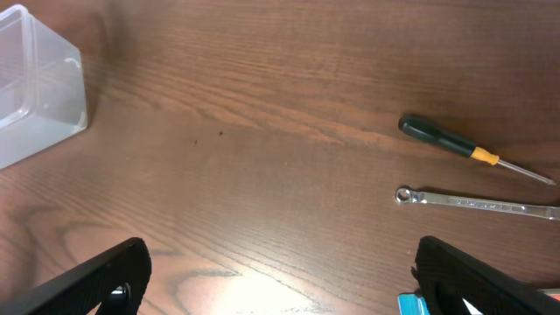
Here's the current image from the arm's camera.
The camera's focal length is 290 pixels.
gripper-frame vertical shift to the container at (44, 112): Down 3 centimeters
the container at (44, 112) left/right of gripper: Left
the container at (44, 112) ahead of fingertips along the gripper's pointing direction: 29 centimeters
